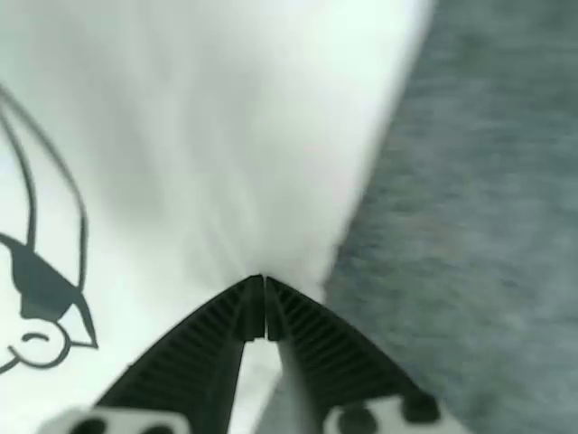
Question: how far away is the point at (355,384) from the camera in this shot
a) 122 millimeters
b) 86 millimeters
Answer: b

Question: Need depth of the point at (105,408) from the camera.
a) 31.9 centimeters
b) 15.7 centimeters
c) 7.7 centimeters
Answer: c

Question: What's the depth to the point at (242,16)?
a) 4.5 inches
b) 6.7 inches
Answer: a

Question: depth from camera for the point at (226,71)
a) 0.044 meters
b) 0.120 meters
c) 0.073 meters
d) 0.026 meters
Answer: b

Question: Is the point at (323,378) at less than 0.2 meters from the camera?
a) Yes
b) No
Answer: a

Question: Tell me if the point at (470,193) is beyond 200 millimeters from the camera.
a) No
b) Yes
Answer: a

